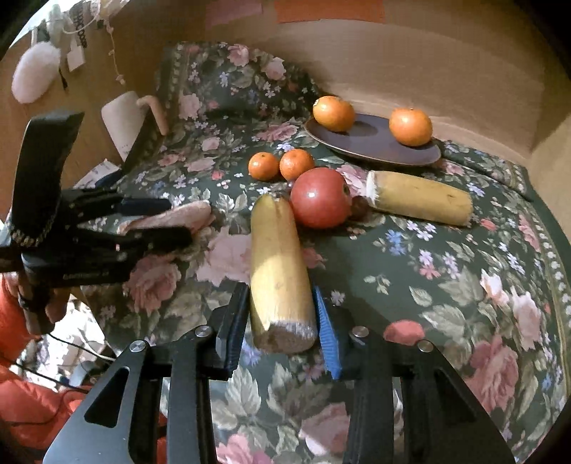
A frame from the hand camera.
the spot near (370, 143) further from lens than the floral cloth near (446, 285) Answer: Yes
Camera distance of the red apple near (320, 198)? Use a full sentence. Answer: The depth at the red apple near (320, 198) is 154 mm.
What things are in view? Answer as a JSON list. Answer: ["red apple", "oranges", "dark plate", "yellowish blocks", "floral cloth", "white mug", "black robot gripper", "white fluffy ball"]
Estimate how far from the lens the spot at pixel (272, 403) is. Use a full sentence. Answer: The depth of the spot at pixel (272, 403) is 93 mm.
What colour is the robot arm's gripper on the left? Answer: Black
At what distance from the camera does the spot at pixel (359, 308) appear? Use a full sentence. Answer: The depth of the spot at pixel (359, 308) is 125 mm.
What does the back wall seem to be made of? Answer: Wood
